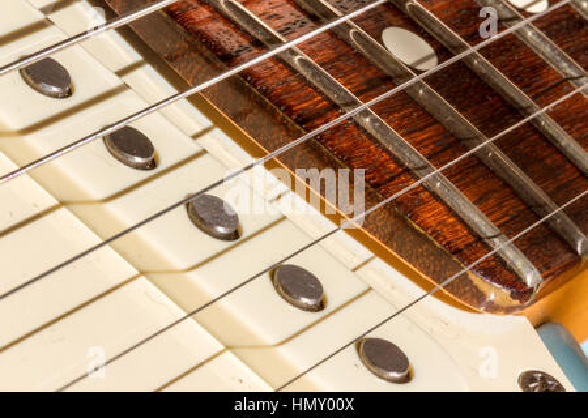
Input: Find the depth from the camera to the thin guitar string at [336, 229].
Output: 14.2 centimetres.
